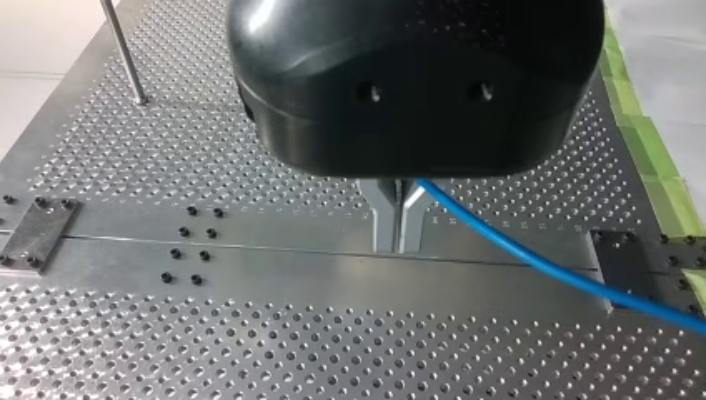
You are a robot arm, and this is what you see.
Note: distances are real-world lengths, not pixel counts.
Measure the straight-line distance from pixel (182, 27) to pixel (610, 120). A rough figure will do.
roughly 67 cm
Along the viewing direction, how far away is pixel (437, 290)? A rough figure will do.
roughly 52 cm
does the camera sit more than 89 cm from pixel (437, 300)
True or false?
false
